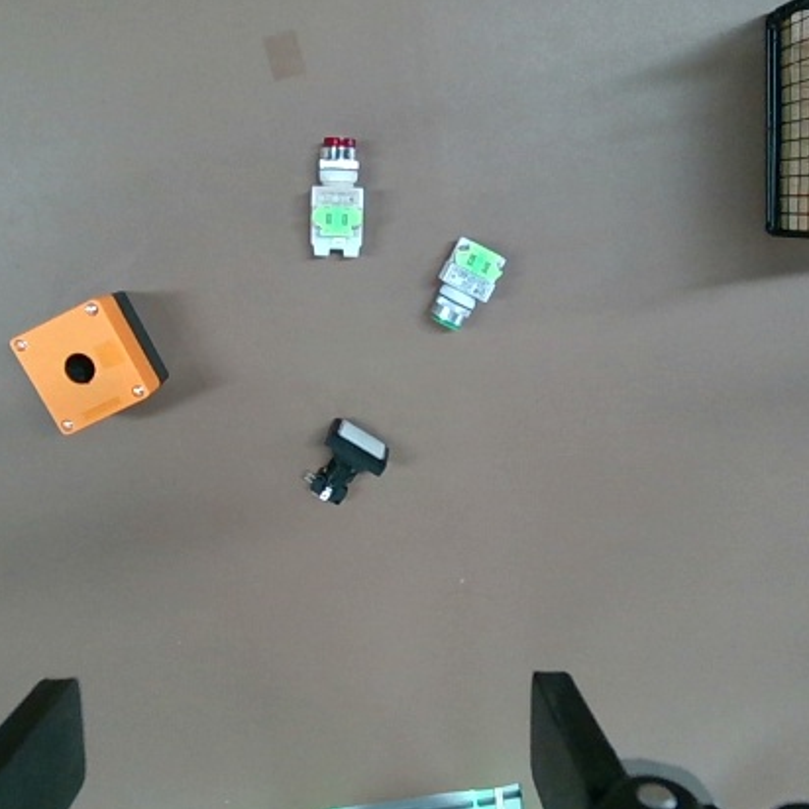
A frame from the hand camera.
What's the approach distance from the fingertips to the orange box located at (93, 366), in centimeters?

Roughly 37.7 cm.

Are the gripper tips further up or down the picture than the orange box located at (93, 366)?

The gripper tips are further down in the picture.

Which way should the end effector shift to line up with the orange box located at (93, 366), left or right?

Going by the photo, left.

